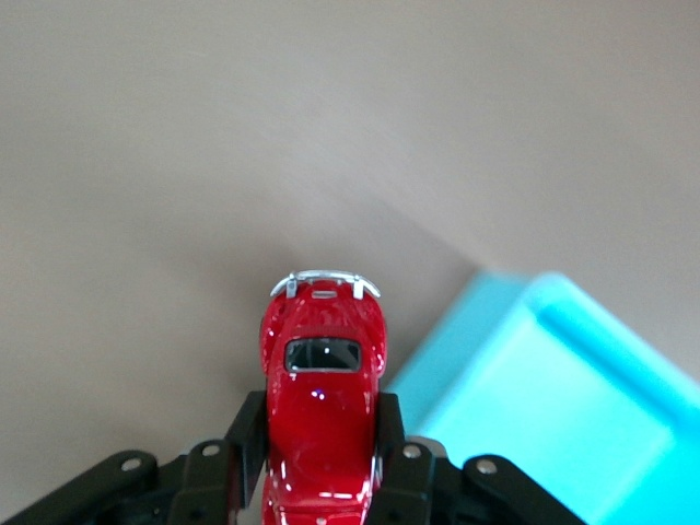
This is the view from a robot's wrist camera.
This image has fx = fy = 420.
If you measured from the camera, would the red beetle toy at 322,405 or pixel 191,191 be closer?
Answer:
red beetle toy at 322,405
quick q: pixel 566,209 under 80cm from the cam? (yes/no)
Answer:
Yes
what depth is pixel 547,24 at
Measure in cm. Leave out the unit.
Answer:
30.0
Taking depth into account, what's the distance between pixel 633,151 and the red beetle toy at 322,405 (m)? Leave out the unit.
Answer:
0.315
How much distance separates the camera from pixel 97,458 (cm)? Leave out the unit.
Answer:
32.2
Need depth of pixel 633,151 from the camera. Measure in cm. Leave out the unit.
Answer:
31.6
